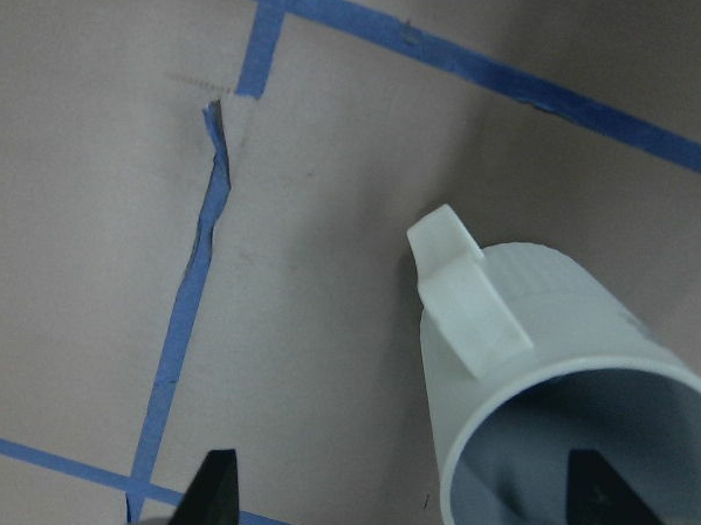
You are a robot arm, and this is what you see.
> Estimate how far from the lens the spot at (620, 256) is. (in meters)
0.222m
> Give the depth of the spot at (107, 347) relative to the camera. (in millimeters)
245mm
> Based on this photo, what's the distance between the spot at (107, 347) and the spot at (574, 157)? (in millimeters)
214mm
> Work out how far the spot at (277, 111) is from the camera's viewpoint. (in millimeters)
206mm
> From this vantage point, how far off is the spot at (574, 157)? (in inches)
8.2in
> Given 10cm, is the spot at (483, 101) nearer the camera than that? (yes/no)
no
